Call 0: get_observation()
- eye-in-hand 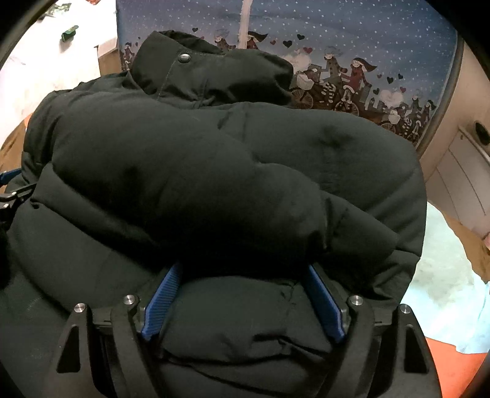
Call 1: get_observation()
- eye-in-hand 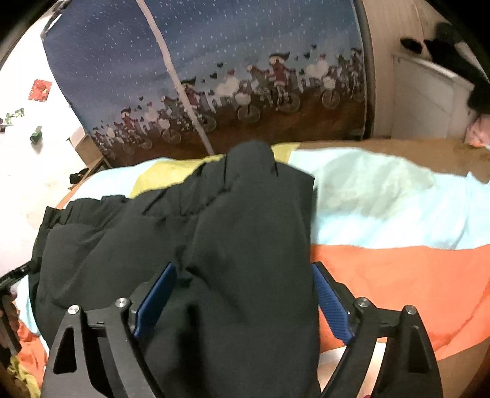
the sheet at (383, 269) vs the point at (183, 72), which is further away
The point at (183, 72).
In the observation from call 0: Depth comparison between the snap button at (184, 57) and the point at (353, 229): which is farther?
The snap button at (184, 57).
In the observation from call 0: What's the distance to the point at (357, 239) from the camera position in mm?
About 82 mm.
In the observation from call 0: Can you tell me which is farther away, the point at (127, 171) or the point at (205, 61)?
The point at (205, 61).
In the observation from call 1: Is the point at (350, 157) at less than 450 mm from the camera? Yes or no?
Yes.
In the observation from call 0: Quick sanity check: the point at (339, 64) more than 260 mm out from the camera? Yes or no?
Yes.
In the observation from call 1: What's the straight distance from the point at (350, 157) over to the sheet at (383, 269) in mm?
About 163 mm.
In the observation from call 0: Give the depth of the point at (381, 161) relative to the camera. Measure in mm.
About 96 mm.
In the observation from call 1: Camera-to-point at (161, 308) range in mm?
About 84 mm.
